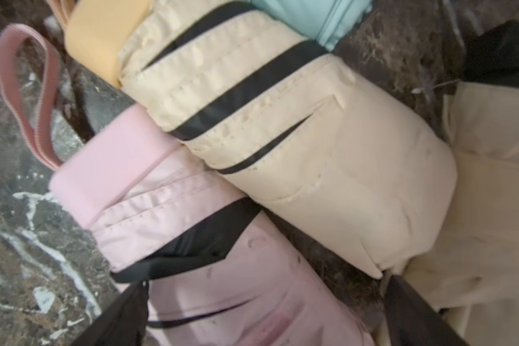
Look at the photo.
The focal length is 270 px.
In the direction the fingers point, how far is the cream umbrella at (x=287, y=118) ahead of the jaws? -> 2.5 cm
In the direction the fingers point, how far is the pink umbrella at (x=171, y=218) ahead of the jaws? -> 1.8 cm
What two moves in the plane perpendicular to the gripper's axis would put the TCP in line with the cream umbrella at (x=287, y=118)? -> 0.6 cm to the right / 5.3 cm up
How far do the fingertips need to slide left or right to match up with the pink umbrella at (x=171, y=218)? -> 3.6 cm to the left
